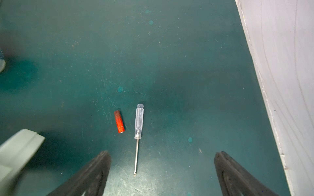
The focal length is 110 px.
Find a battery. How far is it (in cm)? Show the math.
Location: (119, 122)
Edges: (116, 110), (122, 132)
Span in pixels = √((122 − 116)² + (132 − 110)²) = 23 px
True span ≈ 5.4 cm
Distance = focal length × true span ÷ span in pixels = 110 × 5.4 ÷ 23 = 25.8 cm
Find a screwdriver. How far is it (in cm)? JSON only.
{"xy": [139, 122], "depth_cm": 27.0}
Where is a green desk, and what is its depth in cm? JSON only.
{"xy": [170, 59], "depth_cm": 33.4}
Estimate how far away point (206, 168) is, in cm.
25.5
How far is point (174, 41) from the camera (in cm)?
35.3
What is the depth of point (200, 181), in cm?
24.7
